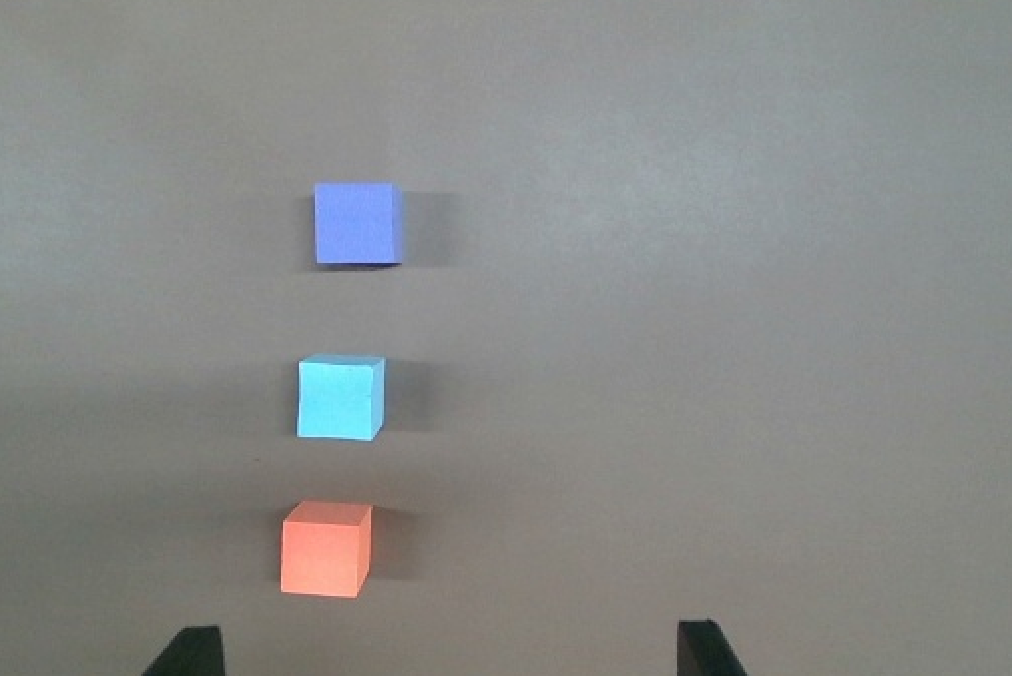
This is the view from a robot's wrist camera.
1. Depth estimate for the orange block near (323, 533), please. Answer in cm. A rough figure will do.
62
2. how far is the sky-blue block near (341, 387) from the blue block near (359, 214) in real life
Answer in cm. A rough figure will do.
13
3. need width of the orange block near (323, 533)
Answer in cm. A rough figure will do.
7
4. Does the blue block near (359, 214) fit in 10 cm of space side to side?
Yes.
